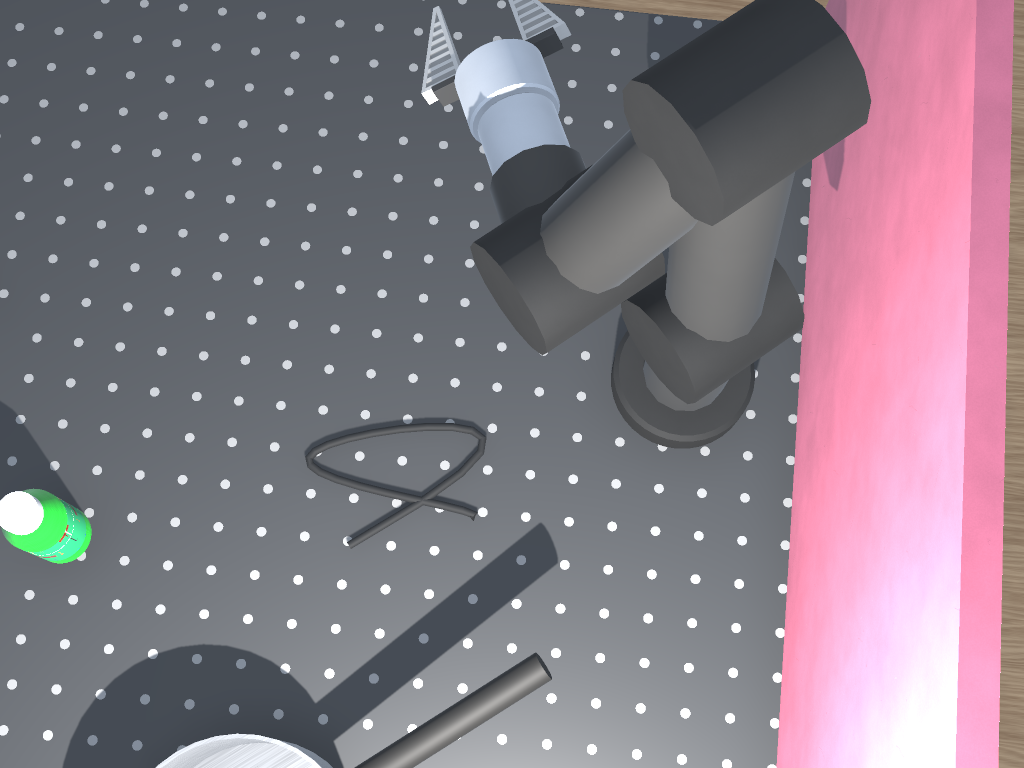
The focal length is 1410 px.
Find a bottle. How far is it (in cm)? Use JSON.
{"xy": [44, 525], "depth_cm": 103.3}
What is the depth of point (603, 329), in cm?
116.9
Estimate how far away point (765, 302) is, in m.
0.946
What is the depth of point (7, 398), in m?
1.150
